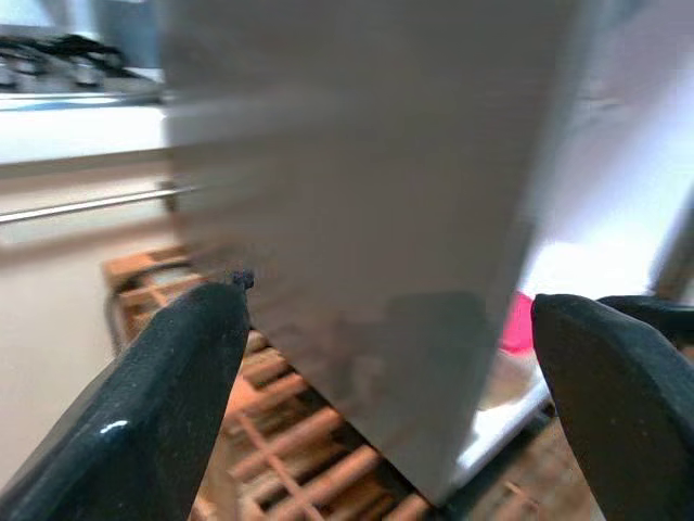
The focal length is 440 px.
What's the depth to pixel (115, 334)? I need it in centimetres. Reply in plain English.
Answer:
Pixel (115, 334) sits 52.8 cm from the camera.
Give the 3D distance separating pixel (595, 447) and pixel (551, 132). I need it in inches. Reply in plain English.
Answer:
The vector from pixel (595, 447) to pixel (551, 132) has a length of 4.4 in.
